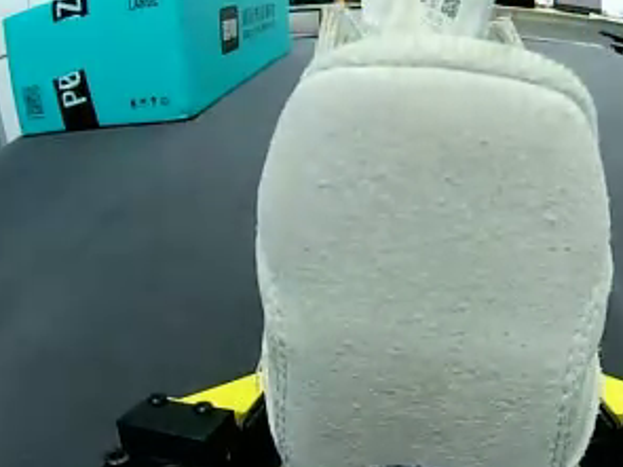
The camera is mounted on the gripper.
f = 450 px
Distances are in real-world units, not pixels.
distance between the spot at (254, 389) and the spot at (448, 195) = 6.9 cm.
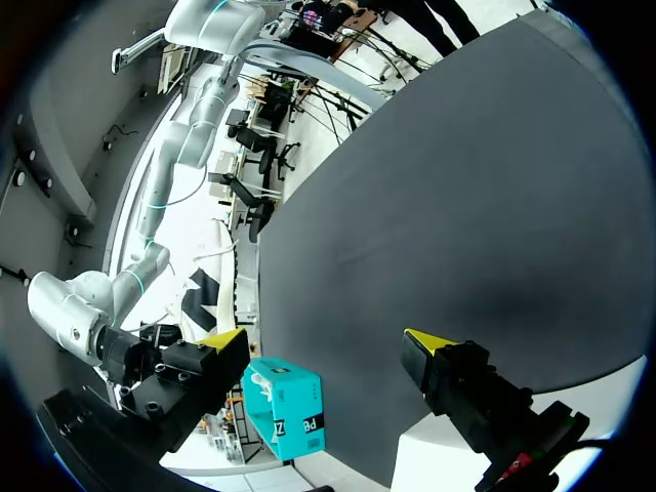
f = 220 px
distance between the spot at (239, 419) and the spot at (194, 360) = 395.2 cm.
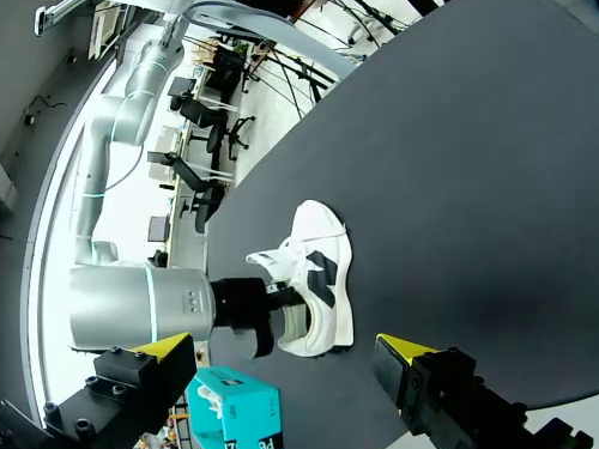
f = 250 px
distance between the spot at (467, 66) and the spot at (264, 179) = 63.8 cm.
